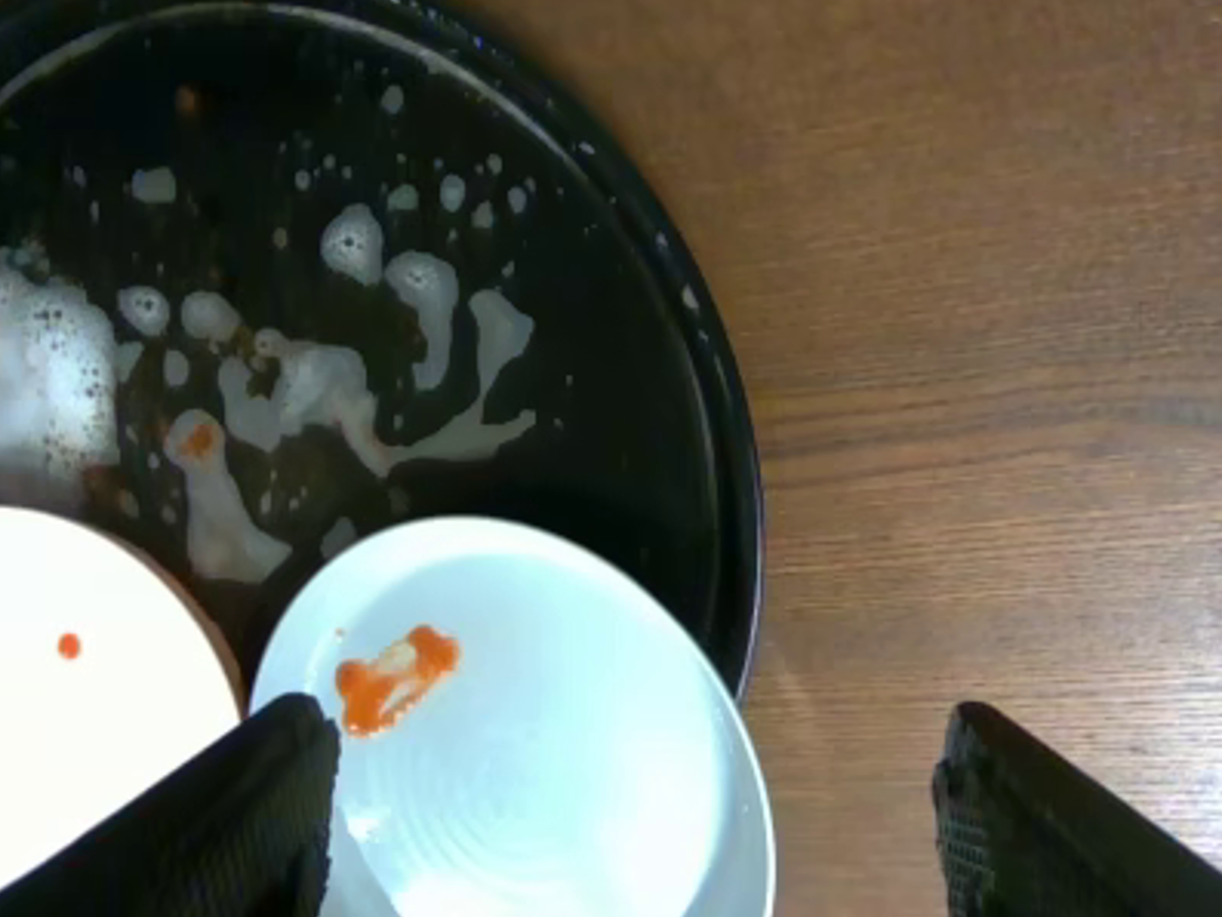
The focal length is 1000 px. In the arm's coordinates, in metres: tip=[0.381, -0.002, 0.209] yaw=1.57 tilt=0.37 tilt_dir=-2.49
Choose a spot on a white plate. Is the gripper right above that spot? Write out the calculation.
White plate: pixel (552, 804)
Going straight down, the gripper lands at: (794, 404)
Error right in the image ≈ -0.074 m
Error up in the image ≈ -0.137 m
Image right, in the arm's axes = (cos(yaw), sin(yaw)) = (cos(1.57), sin(1.57)) = (0.001, 1.000)
Image up, in the arm's axes = (-sin(yaw), cos(yaw)) = (-1.000, 0.001)
Move = error right × image right + error up × image up = -0.074 × (0.001, 1.000) + (-0.137) × (-1.000, 0.001) = (0.137, -0.074) m
Goal = tip + move = (0.381, -0.002) + (0.137, -0.074) = (0.518, -0.076) m
Length of the move = √(0.137² + (-0.074)²) = 0.156 m
Lined up (within 0.02 m)? 0.156 ≥ 0.02, so no
